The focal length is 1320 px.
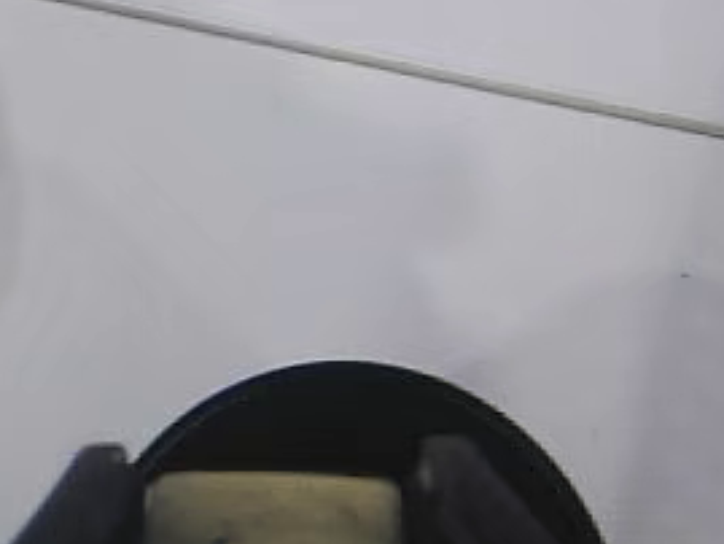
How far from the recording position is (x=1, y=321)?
0.316 m

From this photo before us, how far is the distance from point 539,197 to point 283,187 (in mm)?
63

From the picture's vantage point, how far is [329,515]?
0.116 metres

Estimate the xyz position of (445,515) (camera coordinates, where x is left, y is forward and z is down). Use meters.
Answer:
(-0.006, 0.102, 0.018)

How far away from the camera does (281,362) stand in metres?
0.315

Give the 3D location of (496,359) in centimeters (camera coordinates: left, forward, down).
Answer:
(-3.2, 31.7, 2.1)

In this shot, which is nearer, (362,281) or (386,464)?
(386,464)

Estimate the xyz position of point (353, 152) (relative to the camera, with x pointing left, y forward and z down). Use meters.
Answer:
(0.002, 0.332, -0.030)

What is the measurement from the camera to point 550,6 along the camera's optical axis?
0.347 metres

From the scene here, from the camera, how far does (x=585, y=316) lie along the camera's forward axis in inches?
12.65

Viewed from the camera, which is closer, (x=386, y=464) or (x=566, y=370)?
(x=386, y=464)

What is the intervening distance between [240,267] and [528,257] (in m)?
0.070

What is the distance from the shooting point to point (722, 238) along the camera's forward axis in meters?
0.328

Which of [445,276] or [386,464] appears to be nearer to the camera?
[386,464]

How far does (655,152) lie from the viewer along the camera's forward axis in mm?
335

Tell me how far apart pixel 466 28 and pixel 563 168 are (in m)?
0.046

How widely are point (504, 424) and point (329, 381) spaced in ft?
0.092

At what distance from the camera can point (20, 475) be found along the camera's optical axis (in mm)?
305

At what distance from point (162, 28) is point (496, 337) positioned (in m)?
0.118

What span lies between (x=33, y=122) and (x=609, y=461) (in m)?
0.164

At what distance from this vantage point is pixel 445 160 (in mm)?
333
